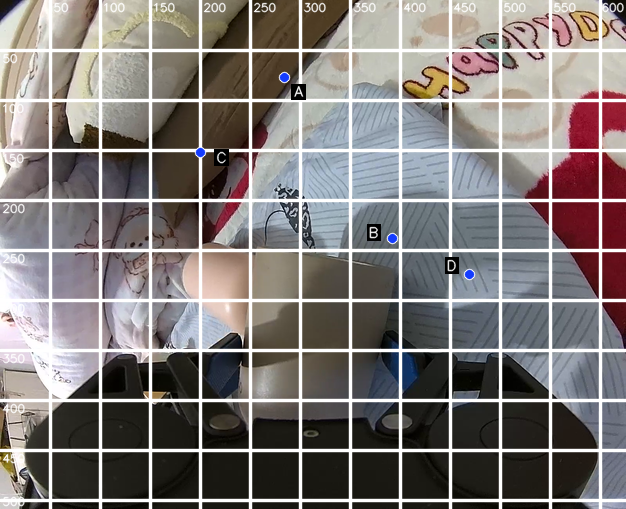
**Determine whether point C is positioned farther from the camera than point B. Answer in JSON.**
{"value": true}

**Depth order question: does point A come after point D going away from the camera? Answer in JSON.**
{"value": true}

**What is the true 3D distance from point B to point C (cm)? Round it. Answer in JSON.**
{"value_cm": 26}

